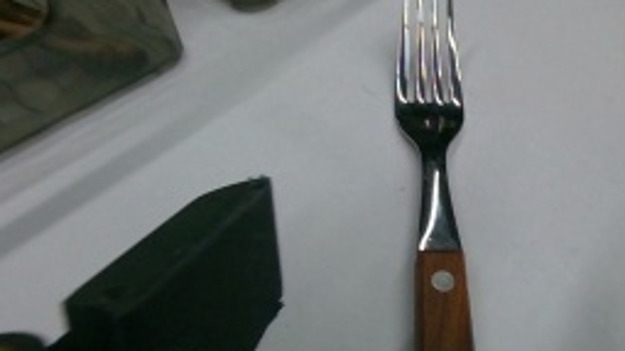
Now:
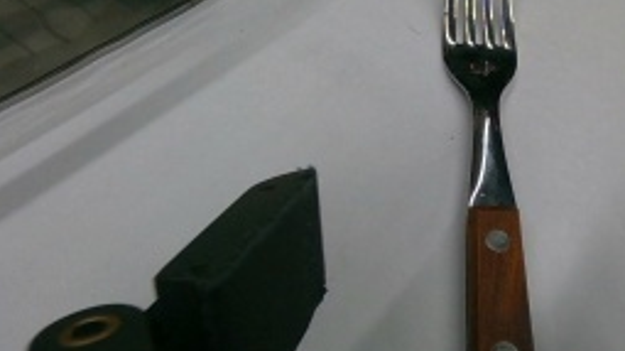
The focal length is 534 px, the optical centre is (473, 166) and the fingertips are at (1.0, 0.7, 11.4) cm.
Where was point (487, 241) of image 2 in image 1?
[432, 282]
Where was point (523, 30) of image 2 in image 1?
[470, 88]
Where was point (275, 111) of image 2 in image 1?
[235, 170]
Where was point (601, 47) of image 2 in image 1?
[543, 101]
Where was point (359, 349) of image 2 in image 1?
out of view
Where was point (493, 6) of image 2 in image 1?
[442, 66]
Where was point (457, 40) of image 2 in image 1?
[408, 99]
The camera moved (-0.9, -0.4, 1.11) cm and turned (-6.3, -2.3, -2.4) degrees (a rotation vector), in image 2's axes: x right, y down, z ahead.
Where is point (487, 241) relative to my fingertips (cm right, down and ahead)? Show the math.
In image 1: (432, 282)
Lens distortion: small
With the camera's turn undone = (432, 282) rotated by (6.3, 2.3, 2.4) degrees = (451, 220)
Disparity in x = 451 − 487 = -36 px
Pixels from centre = 451 − 473 = -22 px
Depth = (focal length × move right − pixels from centre × move ahead) / disparity = (534 × (-0.9) − (-22) × 1.11) / (-36) = (-480.6 − (-24.42)) / (-36) = -456.18 / (-36) = 12.7 cm
Right of the camera = (x − centre x) × depth / focal length = (487 − 473) × 12.7 / 534 = 0.3 cm
Down from the camera = (y − centre y) × depth / focal length = (241 − 166) × 12.7 / 534 = 1.8 cm
Offset = (right, down, depth) − fingertips = (0.3, 1.8, 12.7) − (1.0, 0.7, 11.4) = (-0.7, 1.1, 1.3) cm
If I closed now, would that point be between the fingertips? maybe
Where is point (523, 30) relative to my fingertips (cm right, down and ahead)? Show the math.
In image 1: (470, 88)
Lens distortion: small
With the camera's turn undone = (470, 88) rotated by (6.3, 2.3, 2.4) degrees = (496, 27)
Disparity in x = 496 − 523 = -27 px
Pixels from centre = 496 − 473 = 23 px
Depth = (focal length × move right − pixels from centre × move ahead) / disparity = (534 × (-0.9) − 23 × 1.11) / (-27) = (-480.6 − 25.53) / (-27) = -506.13 / (-27) = 18.7 cm
Right of the camera = (x − centre x) × depth / focal length = (523 − 473) × 18.7 / 534 = 1.8 cm
Down from the camera = (y − centre y) × depth / focal length = (30 − 166) × 18.7 / 534 = -4.8 cm
Offset = (right, down, depth) − fingertips = (1.8, -4.8, 18.7) − (1.0, 0.7, 11.4) = (0.8, -5.5, 7.3) cm
If I closed now, would that point be between the fingertips? no
